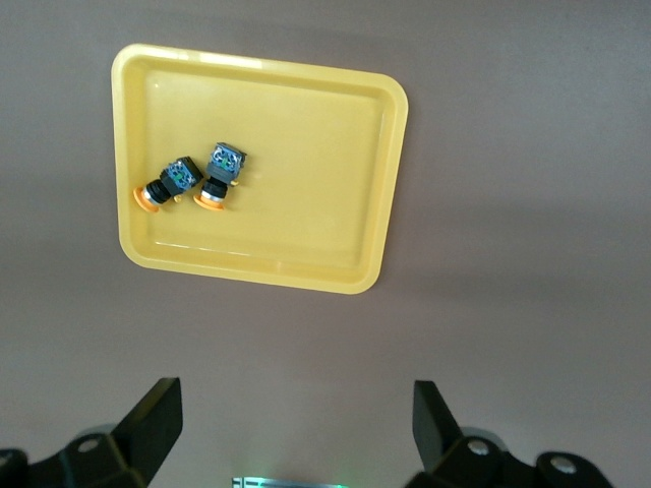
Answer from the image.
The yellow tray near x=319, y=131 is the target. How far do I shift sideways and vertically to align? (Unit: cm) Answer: 0.4 cm to the right, then 16.0 cm up.
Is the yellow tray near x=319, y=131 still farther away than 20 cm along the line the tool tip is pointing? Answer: Yes.
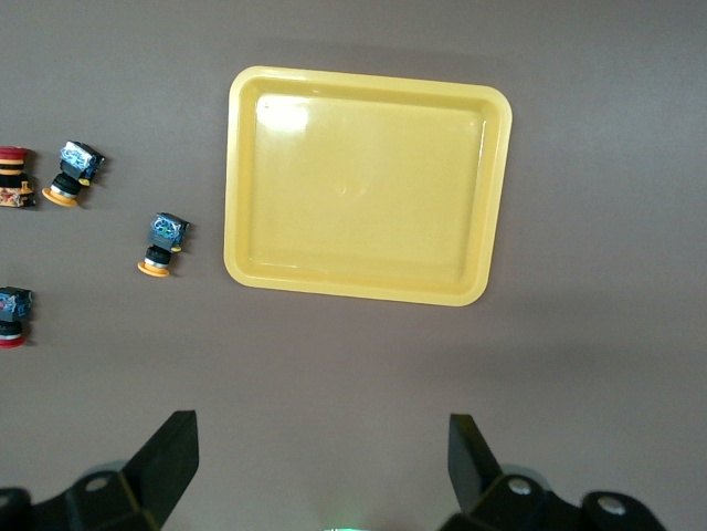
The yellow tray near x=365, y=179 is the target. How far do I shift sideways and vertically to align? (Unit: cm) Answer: 2.6 cm to the right, then 12.5 cm up.
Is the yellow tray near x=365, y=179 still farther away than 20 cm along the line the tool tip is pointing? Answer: Yes.
